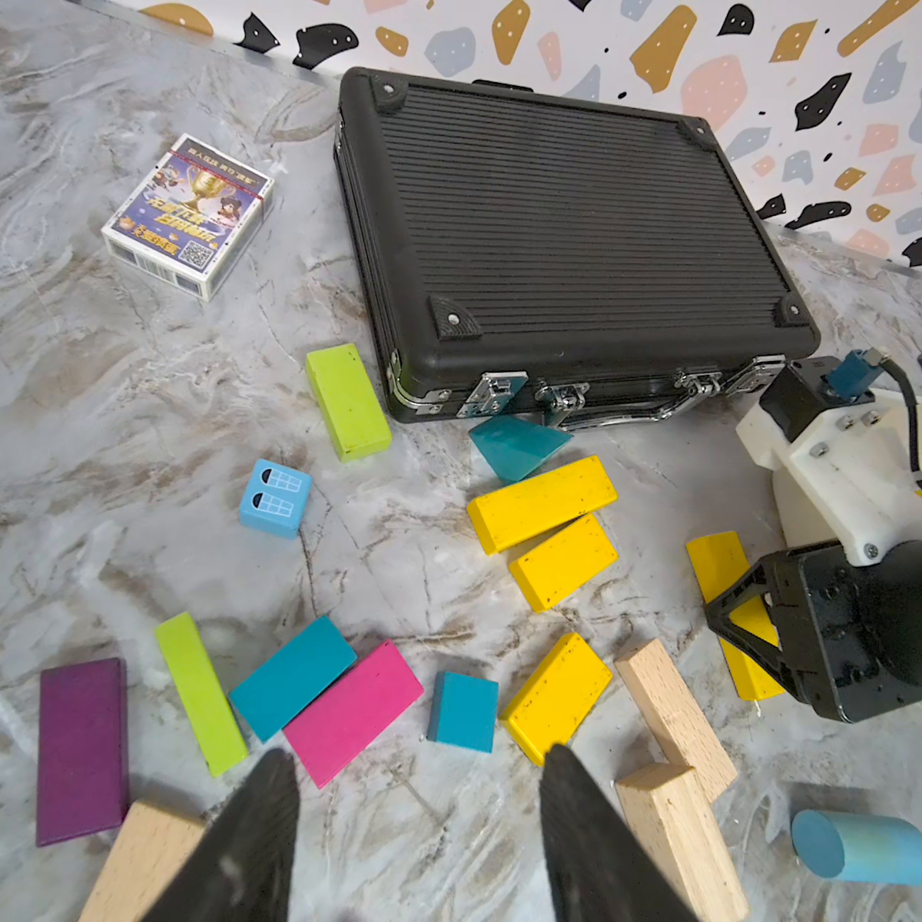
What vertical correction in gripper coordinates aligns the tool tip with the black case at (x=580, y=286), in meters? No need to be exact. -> 0.05 m up
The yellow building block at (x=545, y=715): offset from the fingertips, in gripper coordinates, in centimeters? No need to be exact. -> 6 cm to the right, 12 cm down, 12 cm forward
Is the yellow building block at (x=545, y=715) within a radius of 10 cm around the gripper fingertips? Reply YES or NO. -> NO
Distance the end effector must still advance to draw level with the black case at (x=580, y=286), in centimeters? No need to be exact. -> approx. 25 cm
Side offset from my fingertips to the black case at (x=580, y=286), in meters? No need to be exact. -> 0.09 m to the right
